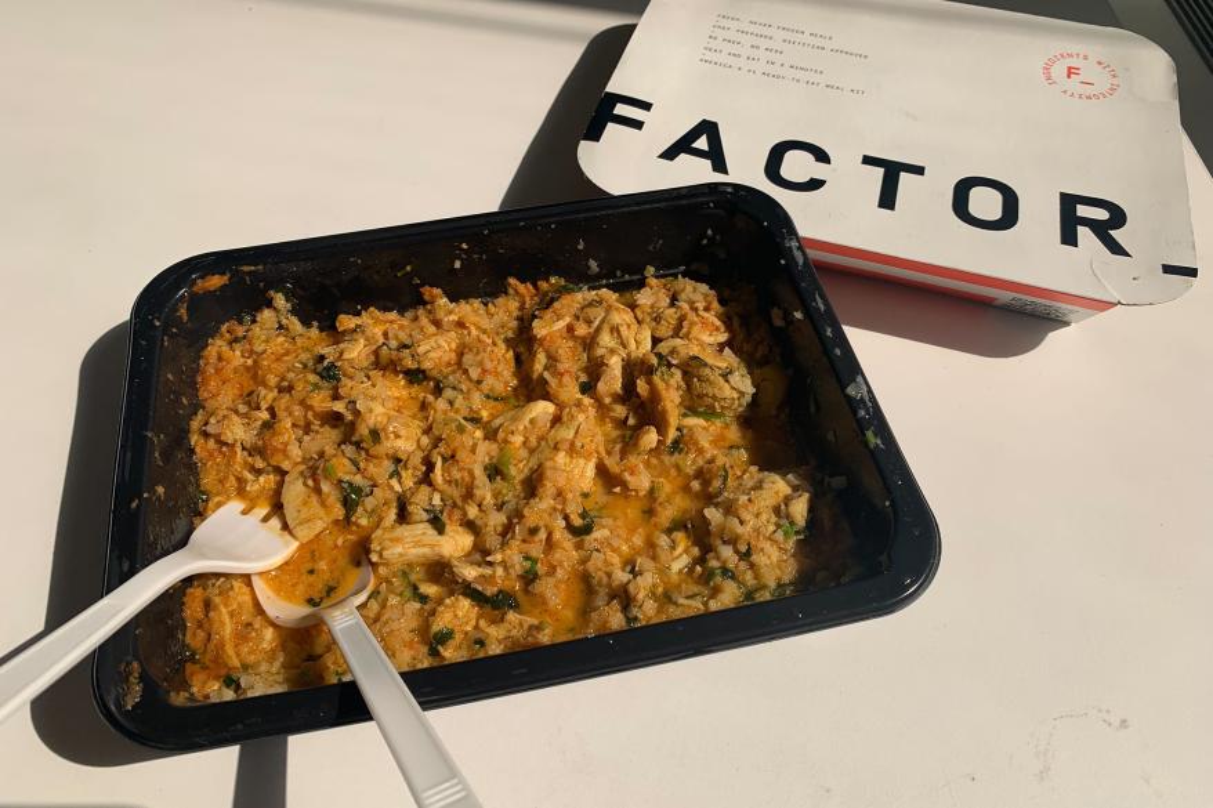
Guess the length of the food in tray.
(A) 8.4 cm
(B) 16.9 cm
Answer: B
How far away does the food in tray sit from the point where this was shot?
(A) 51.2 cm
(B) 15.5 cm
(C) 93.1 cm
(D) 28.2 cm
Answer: D
